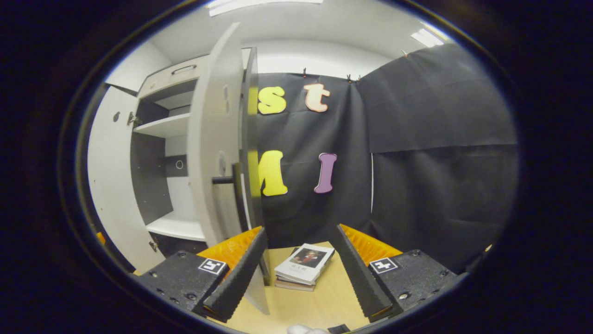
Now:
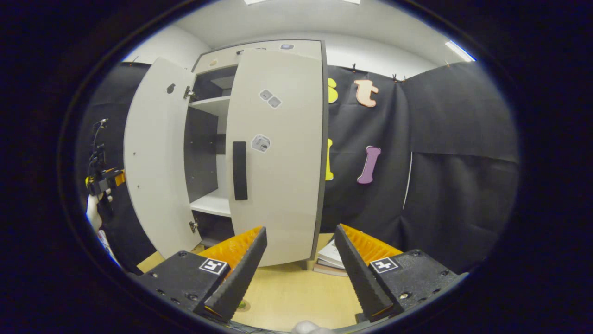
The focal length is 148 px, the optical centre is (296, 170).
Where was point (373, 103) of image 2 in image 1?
[324, 107]
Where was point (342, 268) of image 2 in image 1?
[303, 283]
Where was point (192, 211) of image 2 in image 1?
[150, 233]
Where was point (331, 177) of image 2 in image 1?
[283, 191]
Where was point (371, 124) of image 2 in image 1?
[323, 129]
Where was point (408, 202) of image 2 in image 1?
[376, 205]
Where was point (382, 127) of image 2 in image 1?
[336, 132]
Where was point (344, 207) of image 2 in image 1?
[306, 219]
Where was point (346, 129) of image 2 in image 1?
[296, 138]
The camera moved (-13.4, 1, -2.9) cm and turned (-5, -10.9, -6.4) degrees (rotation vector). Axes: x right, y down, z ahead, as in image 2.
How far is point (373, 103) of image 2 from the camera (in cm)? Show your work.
Same point in image 1: (324, 107)
Lens distortion: too large to triangulate
Depth ≈ 87.8 cm
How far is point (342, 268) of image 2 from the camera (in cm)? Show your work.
Same point in image 1: (303, 283)
Lens distortion: too large to triangulate
Depth ≈ 50.7 cm
